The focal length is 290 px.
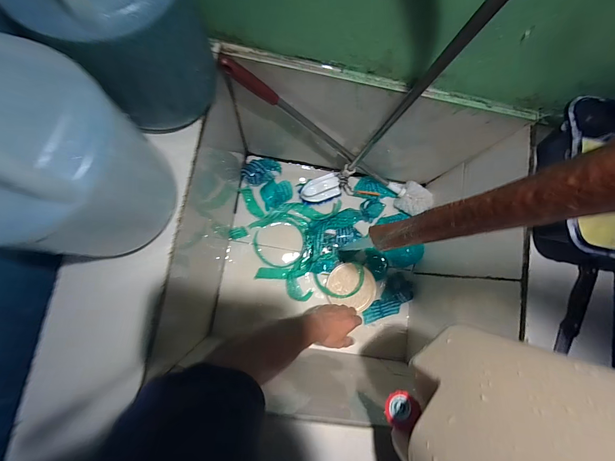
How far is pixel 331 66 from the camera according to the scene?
0.43 meters

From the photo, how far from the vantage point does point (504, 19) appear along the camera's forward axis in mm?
327

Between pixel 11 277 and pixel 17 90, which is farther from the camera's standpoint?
pixel 11 277

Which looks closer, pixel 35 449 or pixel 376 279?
pixel 35 449

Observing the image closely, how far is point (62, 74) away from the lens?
201 millimetres

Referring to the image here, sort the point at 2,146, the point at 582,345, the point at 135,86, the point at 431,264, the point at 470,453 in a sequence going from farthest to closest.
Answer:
the point at 431,264 > the point at 582,345 > the point at 135,86 > the point at 470,453 > the point at 2,146

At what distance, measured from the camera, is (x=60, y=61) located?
203 mm

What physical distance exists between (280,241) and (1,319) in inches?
20.11

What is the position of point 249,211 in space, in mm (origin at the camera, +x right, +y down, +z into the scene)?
(-149, -49, 759)

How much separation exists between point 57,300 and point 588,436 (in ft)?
1.61

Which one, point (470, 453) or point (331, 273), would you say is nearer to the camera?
point (470, 453)

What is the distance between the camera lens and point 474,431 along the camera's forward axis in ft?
0.72

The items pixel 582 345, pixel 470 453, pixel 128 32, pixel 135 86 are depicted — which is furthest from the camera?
pixel 582 345

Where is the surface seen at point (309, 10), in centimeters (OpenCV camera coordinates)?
(0.3, -27.6, 36.9)

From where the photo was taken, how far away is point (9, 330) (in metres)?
0.36

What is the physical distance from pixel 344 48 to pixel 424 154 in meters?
0.44

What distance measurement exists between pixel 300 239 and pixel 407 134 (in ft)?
1.26

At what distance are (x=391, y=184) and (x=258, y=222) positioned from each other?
354 mm

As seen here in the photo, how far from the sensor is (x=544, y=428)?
0.19m

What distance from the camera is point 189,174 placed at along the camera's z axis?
0.39 metres

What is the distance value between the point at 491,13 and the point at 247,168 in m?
0.57

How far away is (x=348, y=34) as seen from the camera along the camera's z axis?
0.38m

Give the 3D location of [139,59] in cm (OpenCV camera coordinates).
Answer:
(-14.8, -15.0, 25.9)
